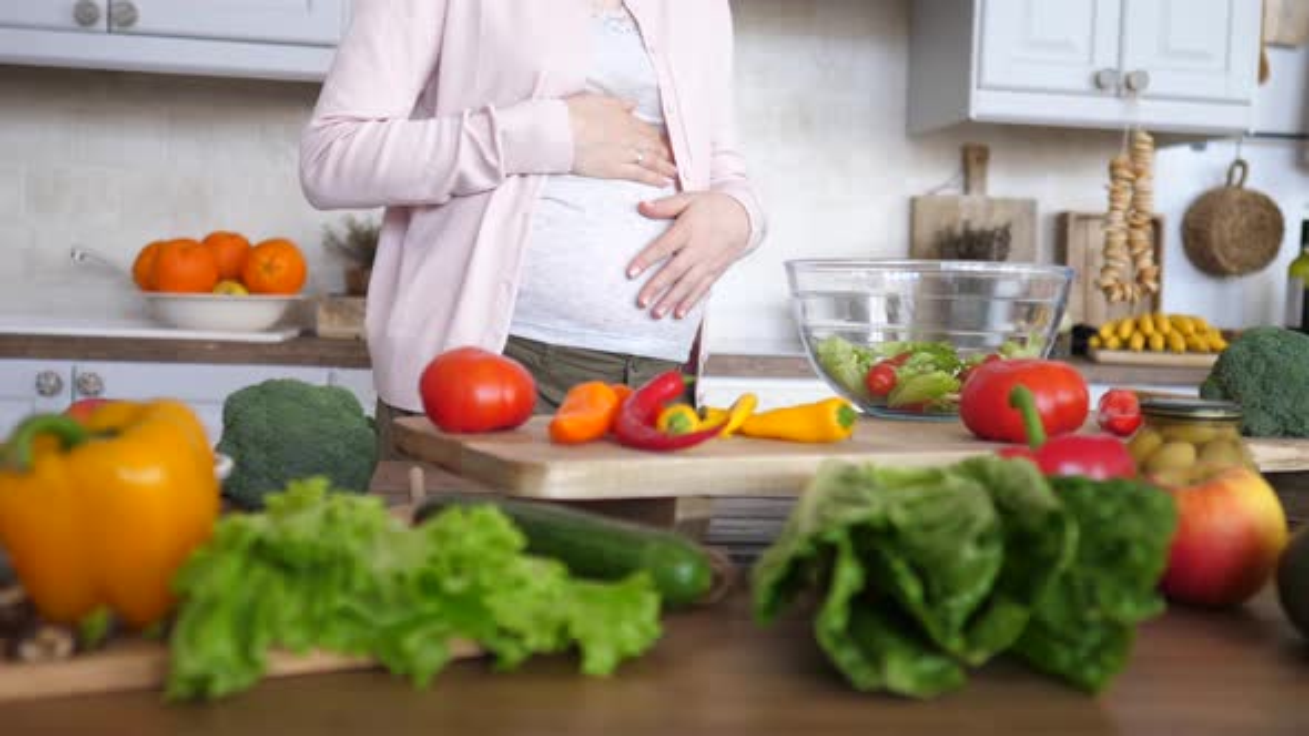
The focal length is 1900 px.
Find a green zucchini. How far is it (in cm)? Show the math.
Location: (600, 544)
Edges: (424, 499), (713, 579)
Span in the image = sqrt((713 - 424)^2 + (579 - 499)^2) = 300 px
Physical span ≈ 17.2 cm
Depth = focal length * physical span / span in the image = 1900 * 17.2 / 300 = 108.9 cm
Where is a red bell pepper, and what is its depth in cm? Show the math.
Location: (1068, 446)
Edges: (1010, 404), (1132, 477)
Span in the image = sqrt((1132 - 1010)^2 + (477 - 404)^2) = 142 px
Physical span ≈ 8.6 cm
Depth = focal length * physical span / span in the image = 1900 * 8.6 / 142 = 115.1 cm
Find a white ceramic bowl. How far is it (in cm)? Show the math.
Location: (220, 311)
Edges: (151, 311), (302, 298)
Span in the image = sqrt((302 - 151)^2 + (311 - 298)^2) = 152 px
Physical span ≈ 20.8 cm
Depth = focal length * physical span / span in the image = 1900 * 20.8 / 152 = 260.0 cm
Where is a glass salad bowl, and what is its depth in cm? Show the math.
Location: (921, 324)
Edges: (802, 335), (1061, 313)
Span in the image = sqrt((1061 - 802)^2 + (335 - 313)^2) = 260 px
Physical span ≈ 23.3 cm
Depth = focal length * physical span / span in the image = 1900 * 23.3 / 260 = 170.3 cm
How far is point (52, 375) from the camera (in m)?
2.471
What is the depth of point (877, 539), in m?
0.999
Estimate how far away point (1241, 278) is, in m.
3.315
